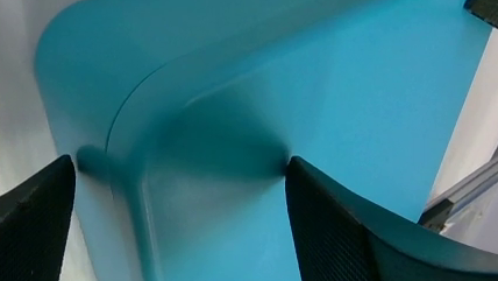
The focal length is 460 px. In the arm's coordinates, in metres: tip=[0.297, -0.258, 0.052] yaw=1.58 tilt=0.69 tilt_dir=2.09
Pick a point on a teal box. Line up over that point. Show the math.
Teal box: at (328, 46)
Going straight down, the gripper lands at: (178, 169)
Offset right in the image ≈ 0.037 m
Offset up in the image ≈ 0.042 m
Image right, in the arm's axes = (cos(yaw), sin(yaw)) = (cos(1.58), sin(1.58)) = (-0.009, 1.000)
Image up, in the arm's axes = (-sin(yaw), cos(yaw)) = (-1.000, -0.009)
Move = offset right * image right + offset up * image up = 0.037 * (-0.009, 1.000) + 0.042 * (-1.000, -0.009) = (-0.042, 0.037) m
New position = tip + move = (0.297, -0.258) + (-0.042, 0.037) = (0.255, -0.221) m
Length of the move = sqrt((-0.042)^2 + 0.037^2) = 0.056 m
Lined up to begin with (within 0.02 m)? 0.056 >= 0.02, so no
